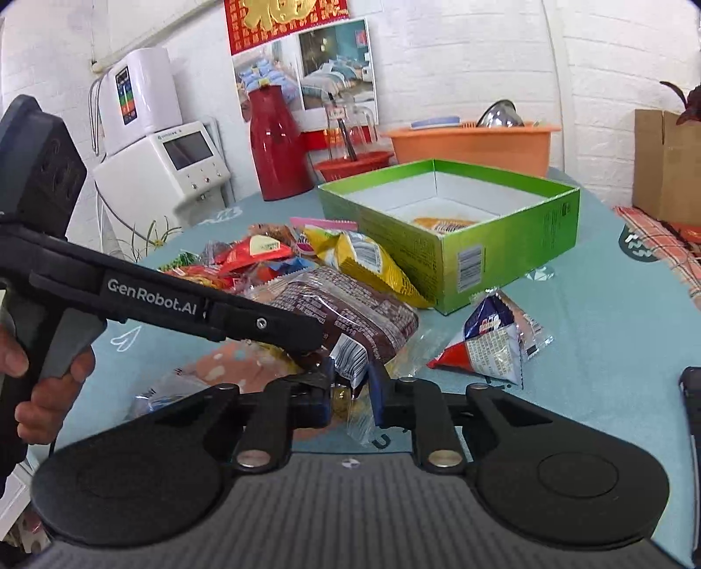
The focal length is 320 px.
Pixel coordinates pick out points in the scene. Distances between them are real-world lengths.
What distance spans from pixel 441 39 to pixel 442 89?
0.128m

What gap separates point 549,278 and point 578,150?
0.572 m

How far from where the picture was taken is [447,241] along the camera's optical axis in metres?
0.223

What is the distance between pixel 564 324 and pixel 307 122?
29.97 inches

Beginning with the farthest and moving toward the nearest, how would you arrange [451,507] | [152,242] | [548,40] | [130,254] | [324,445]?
[130,254] > [152,242] > [548,40] > [324,445] > [451,507]

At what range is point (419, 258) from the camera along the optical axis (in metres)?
0.257

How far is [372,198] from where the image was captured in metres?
0.485

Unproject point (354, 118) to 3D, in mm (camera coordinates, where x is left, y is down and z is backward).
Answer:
(-7, -374, -674)

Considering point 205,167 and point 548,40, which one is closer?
point 548,40

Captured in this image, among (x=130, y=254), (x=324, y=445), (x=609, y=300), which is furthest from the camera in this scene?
(x=130, y=254)

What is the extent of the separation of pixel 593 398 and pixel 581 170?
0.708 m

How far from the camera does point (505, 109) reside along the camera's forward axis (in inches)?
17.41

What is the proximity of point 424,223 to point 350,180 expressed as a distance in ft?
0.409

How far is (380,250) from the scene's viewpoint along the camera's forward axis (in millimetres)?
254

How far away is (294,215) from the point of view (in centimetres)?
59.7

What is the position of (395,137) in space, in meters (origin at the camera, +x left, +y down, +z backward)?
(-0.073, -0.244, -0.501)

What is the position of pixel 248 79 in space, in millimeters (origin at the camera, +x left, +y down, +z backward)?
(284, -562, -737)

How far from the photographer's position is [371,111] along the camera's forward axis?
665 mm

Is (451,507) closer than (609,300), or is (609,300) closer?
(451,507)

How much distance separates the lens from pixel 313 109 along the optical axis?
73.8 centimetres

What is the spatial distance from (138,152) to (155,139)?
74mm

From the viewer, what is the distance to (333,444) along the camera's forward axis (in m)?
0.168

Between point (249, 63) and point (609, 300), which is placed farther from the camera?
point (249, 63)
